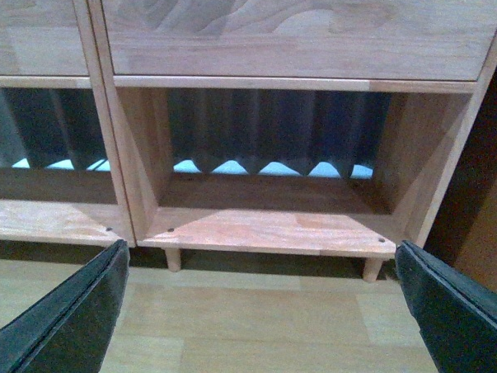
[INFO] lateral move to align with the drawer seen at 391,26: Right by 192 millimeters
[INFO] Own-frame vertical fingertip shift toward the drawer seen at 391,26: Up
